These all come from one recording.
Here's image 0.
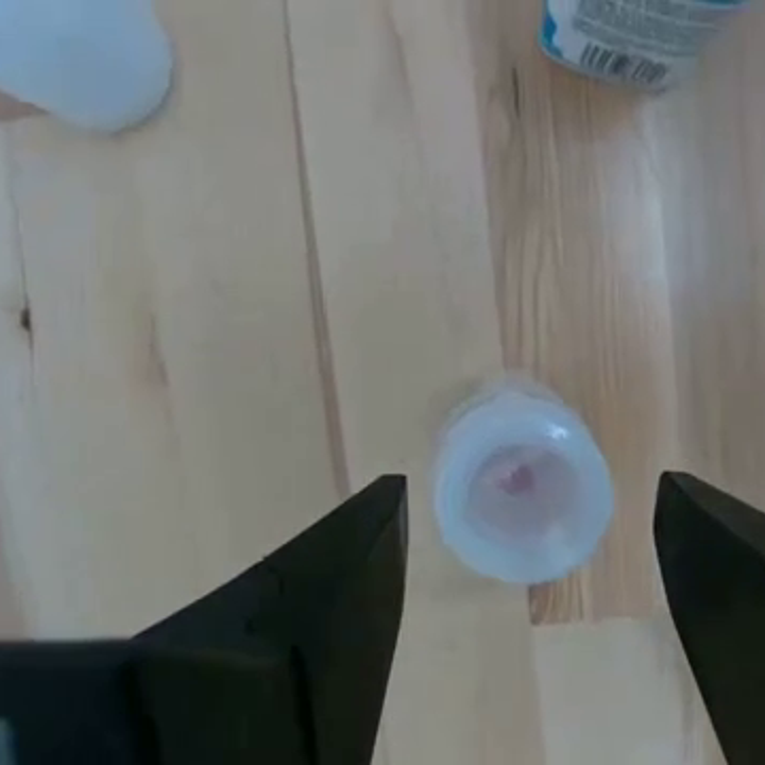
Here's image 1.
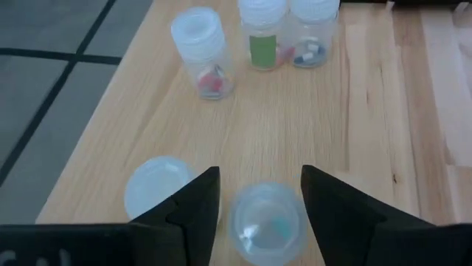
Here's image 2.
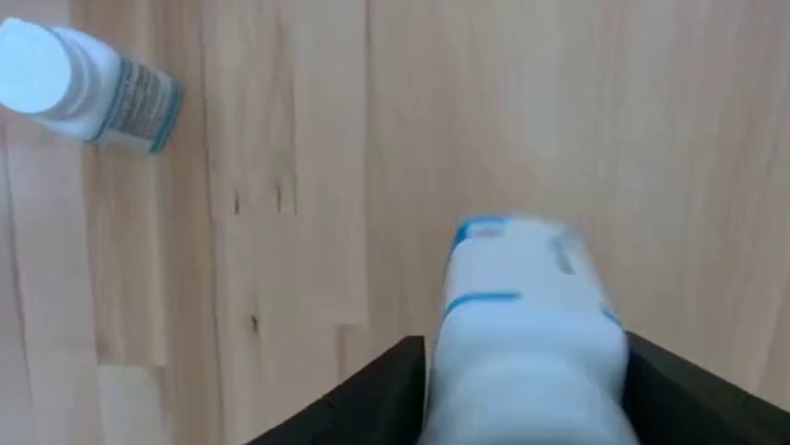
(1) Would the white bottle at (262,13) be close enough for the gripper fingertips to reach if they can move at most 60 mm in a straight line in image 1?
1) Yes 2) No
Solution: 2
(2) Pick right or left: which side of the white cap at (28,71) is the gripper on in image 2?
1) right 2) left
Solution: 1
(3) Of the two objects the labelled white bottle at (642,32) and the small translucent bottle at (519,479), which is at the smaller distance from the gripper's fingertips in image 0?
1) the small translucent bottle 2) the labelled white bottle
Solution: 1
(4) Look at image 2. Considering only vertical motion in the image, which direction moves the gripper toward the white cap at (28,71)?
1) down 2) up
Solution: 2
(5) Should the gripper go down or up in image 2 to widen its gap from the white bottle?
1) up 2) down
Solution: 2
